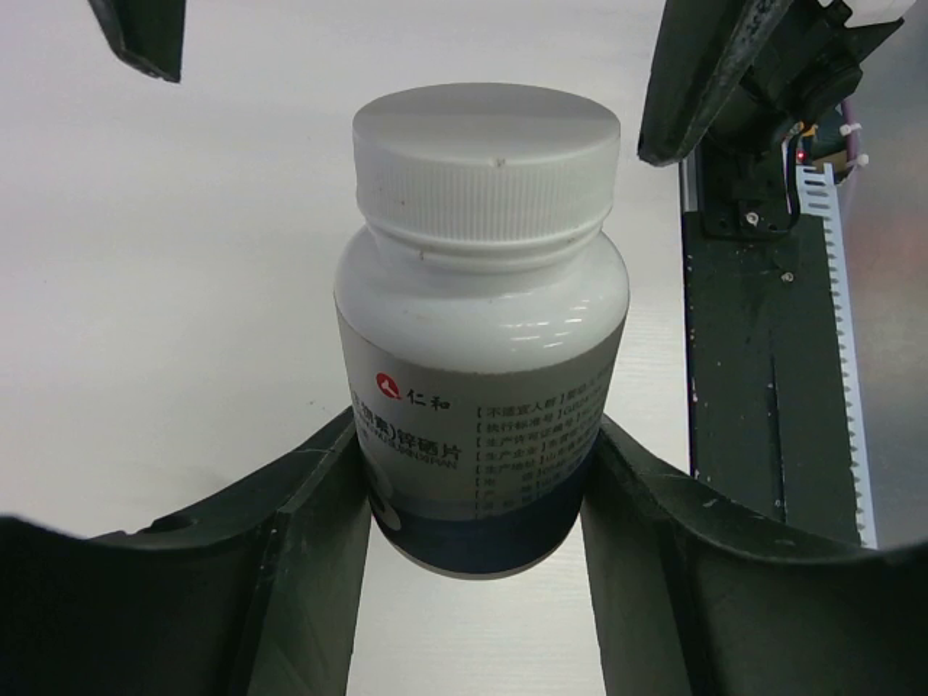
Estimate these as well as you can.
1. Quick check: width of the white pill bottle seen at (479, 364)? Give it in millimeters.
45
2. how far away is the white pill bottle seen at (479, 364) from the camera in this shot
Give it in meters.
0.081
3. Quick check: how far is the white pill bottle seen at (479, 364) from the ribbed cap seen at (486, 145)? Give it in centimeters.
2.9
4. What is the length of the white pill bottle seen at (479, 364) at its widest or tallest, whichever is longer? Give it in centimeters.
9.1
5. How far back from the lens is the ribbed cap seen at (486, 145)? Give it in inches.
2.8
